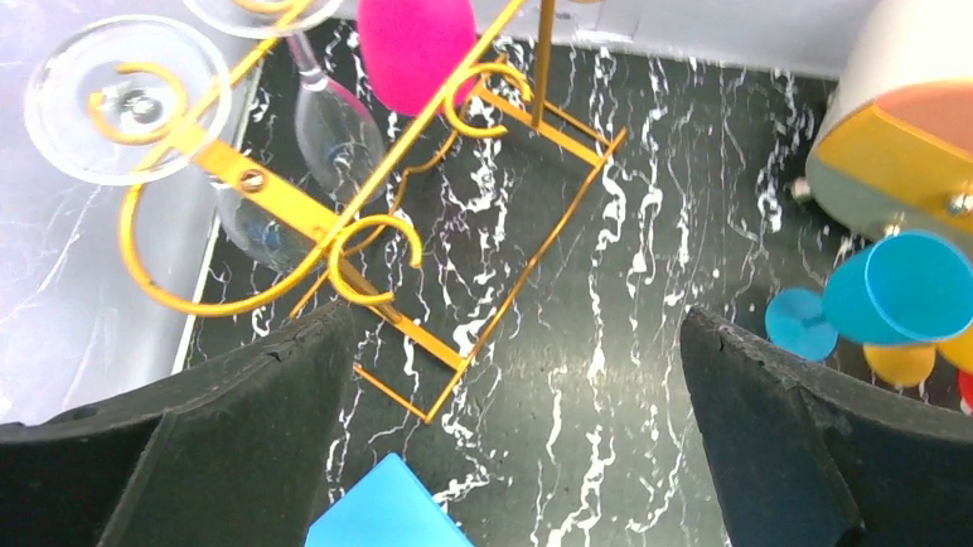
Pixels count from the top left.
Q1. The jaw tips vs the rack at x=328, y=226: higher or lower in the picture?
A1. Lower

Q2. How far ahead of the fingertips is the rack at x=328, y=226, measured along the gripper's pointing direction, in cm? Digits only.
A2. 5.3

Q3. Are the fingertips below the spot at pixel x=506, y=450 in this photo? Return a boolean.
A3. False

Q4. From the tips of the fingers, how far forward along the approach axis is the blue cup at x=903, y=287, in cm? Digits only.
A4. 17.3

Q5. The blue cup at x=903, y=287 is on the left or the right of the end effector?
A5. right

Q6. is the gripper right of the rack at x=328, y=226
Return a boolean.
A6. True

